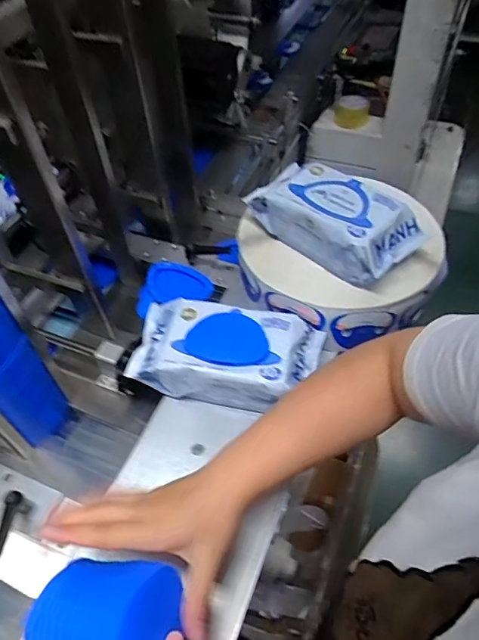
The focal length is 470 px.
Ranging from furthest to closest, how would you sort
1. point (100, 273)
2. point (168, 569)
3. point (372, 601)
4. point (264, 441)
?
1. point (100, 273)
2. point (264, 441)
3. point (168, 569)
4. point (372, 601)

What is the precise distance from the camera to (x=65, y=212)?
53.0cm

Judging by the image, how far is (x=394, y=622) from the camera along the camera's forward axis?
0.266 m

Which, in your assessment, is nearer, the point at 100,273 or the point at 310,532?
the point at 100,273

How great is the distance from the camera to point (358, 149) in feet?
4.073

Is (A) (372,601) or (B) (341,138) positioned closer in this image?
(A) (372,601)

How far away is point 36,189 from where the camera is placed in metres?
0.509

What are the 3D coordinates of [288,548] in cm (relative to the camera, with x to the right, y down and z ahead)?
(12.7, 59.5, 123.4)

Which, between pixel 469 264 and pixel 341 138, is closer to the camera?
pixel 341 138

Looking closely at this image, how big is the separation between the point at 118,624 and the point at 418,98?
1.172 m

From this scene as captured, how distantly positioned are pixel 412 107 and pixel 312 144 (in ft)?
0.837

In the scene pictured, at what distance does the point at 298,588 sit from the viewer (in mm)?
1211

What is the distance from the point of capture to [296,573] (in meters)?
1.216

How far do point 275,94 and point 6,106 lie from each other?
832 millimetres

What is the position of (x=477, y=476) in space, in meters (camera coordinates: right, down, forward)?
(0.134, 0.088, 0.267)

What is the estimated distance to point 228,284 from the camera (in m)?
0.717

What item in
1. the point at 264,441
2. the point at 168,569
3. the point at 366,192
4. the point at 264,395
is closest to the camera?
the point at 168,569

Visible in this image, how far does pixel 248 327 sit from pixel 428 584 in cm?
33.9

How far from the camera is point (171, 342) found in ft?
1.816

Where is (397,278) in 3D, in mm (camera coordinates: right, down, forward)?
(196, -52, 586)

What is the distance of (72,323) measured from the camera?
0.739 metres

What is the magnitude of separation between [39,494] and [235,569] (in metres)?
0.227

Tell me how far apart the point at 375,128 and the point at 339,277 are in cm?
79.4
